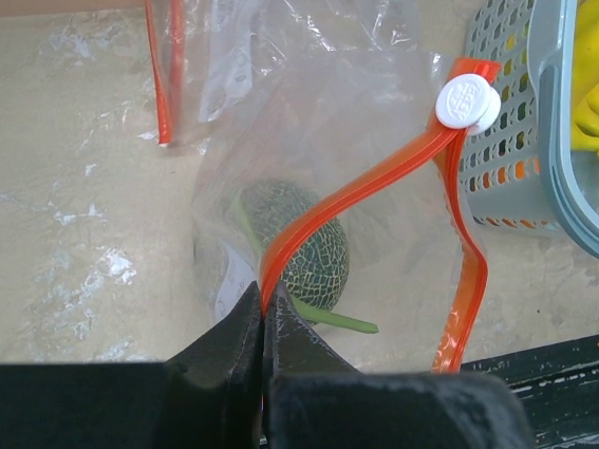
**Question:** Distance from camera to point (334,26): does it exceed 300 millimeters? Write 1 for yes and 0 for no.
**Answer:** 1

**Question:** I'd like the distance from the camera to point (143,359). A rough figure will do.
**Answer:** 364 millimeters

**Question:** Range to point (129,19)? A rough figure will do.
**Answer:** 377 millimeters

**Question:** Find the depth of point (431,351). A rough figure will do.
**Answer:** 410 millimeters

